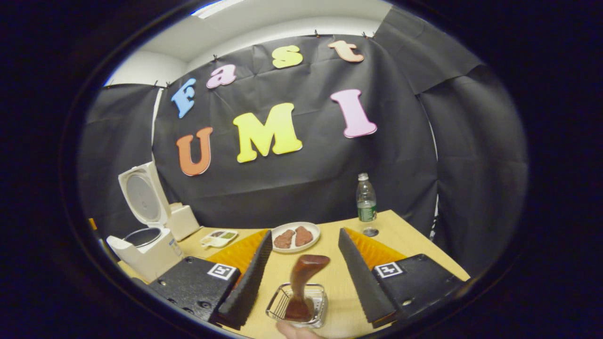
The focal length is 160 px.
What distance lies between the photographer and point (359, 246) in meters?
0.105

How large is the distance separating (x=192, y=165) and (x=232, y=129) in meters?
0.354

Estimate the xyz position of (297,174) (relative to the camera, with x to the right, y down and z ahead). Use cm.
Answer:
(-2.0, 1.4, 69.8)

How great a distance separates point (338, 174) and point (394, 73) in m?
0.796

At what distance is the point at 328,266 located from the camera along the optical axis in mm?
309

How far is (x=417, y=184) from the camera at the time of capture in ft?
2.099

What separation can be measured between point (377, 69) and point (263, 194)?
3.349ft

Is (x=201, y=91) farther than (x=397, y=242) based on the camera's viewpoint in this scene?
Yes

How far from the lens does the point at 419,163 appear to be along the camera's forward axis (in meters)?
0.625

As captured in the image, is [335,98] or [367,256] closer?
[367,256]

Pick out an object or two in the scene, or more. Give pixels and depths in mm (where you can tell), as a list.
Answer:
- small seasoning dish [219,238]: 522 mm
- wooden spoon [307,267]
- plastic bottle [365,203]: 408 mm
- wire chopstick holder [283,307]

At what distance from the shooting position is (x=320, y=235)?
494 mm

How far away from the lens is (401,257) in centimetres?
7.7

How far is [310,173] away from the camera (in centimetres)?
68.8

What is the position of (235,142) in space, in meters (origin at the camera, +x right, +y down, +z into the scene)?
(-0.354, -0.180, 0.736)

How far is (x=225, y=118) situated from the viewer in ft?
2.403

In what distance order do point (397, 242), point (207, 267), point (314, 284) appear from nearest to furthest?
1. point (207, 267)
2. point (314, 284)
3. point (397, 242)

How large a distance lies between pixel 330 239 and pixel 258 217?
420 millimetres
